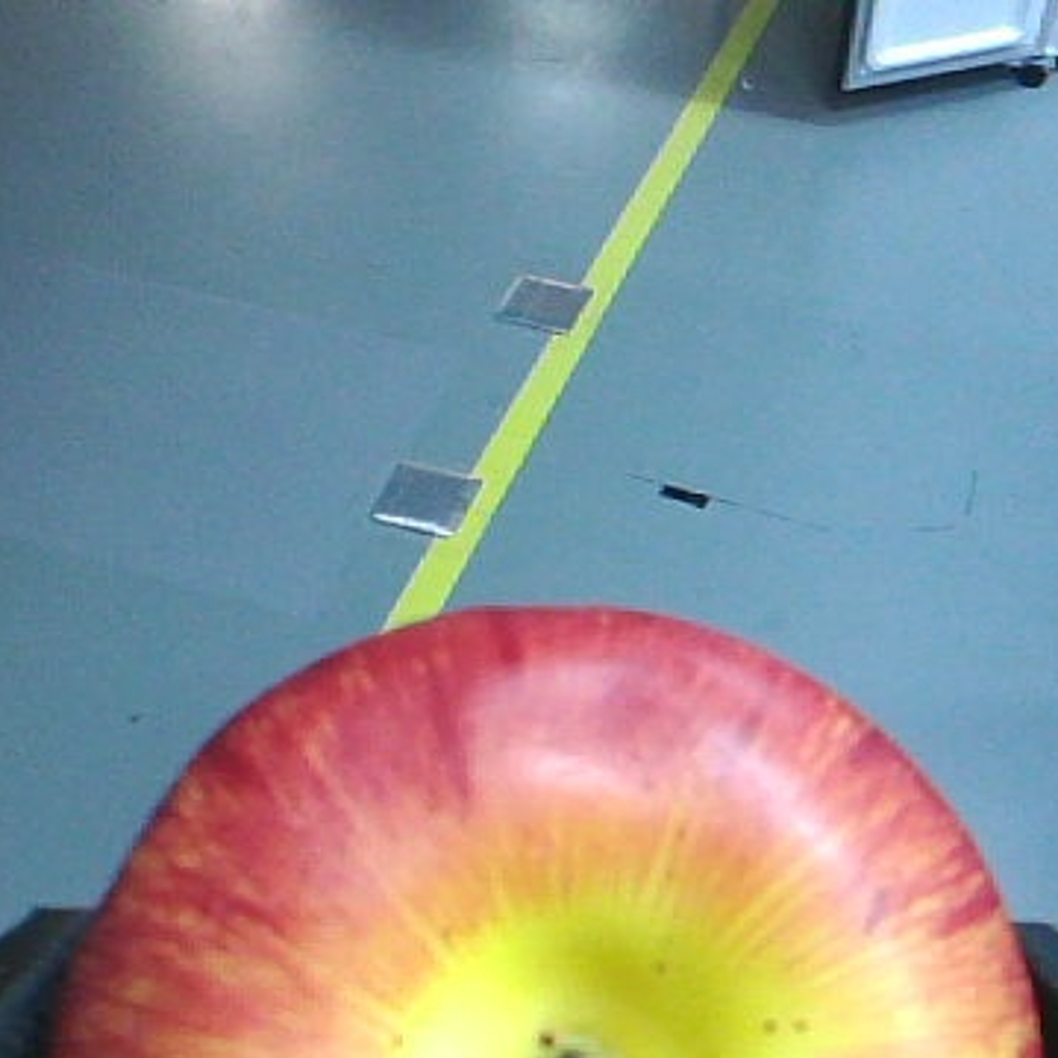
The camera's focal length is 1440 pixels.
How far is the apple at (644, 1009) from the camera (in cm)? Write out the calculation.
Physical size ≈ 7.3 cm
Opposite edges: (60, 1009), (1033, 1009)
Size in the image = 1033 − 60 = 973 px
Distance from the camera = focal length × physical size / size in the image = 1440 × 7.3 / 973 = 10.8 cm
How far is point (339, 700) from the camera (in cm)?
11.4
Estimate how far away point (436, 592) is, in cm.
175.4
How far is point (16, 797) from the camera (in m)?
1.58
